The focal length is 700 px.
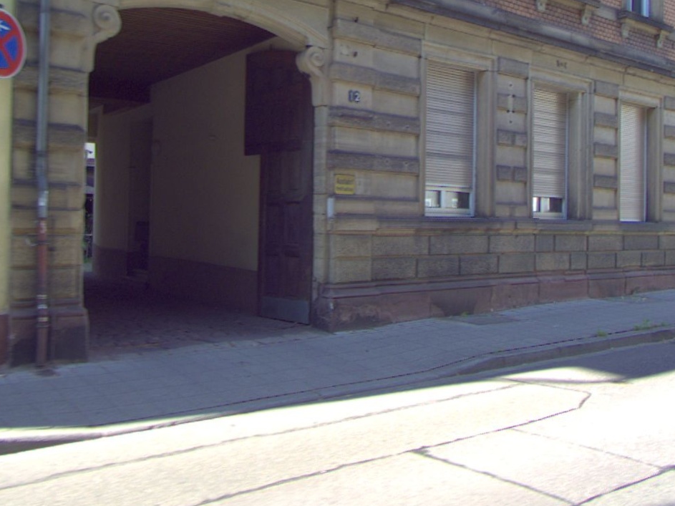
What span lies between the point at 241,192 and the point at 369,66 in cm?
276

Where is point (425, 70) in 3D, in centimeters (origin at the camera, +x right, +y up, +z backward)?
(129, 262, -1045)

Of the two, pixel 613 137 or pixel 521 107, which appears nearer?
pixel 521 107

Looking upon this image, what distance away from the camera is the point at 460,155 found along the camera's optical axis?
11.0 m

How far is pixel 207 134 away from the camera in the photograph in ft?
37.6

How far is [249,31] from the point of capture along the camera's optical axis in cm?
1001

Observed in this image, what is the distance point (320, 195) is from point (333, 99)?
46.9 inches

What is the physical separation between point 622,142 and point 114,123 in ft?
34.9

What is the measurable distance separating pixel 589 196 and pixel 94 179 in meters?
11.5

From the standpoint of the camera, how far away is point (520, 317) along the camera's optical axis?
32.7 ft

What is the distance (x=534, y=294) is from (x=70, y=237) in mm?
7746

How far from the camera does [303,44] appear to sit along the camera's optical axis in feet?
28.1

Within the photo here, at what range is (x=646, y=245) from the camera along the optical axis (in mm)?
14354

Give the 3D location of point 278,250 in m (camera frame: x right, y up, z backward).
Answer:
(-0.82, 0.03, -9.58)

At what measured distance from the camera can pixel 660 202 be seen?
1472 centimetres

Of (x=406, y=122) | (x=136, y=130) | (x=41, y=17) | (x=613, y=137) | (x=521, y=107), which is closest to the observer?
(x=41, y=17)

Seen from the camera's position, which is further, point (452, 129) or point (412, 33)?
point (452, 129)

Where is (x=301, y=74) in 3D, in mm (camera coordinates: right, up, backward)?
(-483, 2262, -9141)

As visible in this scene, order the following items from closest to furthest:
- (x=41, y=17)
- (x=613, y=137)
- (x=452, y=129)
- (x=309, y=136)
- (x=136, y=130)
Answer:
1. (x=41, y=17)
2. (x=309, y=136)
3. (x=452, y=129)
4. (x=613, y=137)
5. (x=136, y=130)

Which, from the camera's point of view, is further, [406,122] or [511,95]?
[511,95]

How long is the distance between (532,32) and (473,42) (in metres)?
1.28

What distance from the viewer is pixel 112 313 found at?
381 inches

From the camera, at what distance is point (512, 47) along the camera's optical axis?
11.4 m
